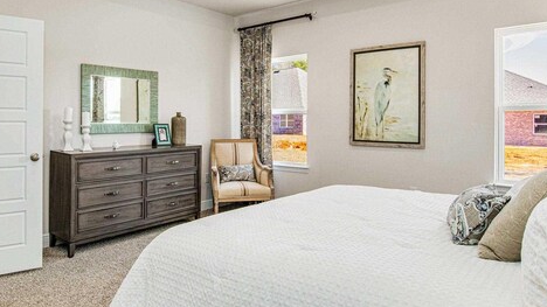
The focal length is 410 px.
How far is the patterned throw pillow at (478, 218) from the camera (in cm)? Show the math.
Edges: (495, 185), (453, 242)
Actual size ≈ 30.7 cm
Size in the image = √((495 − 453)² + (242 − 185)²) = 71 px
Depth = focal length × actual size / size in the image = 410 × 30.7 / 71 = 177.3 cm
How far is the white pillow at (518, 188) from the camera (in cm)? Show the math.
Edges: (526, 177), (510, 197)
Actual size ≈ 12.3 cm
Size in the image = √((526 − 510)² + (197 − 177)²) = 26 px
Depth = focal length × actual size / size in the image = 410 × 12.3 / 26 = 194.0 cm
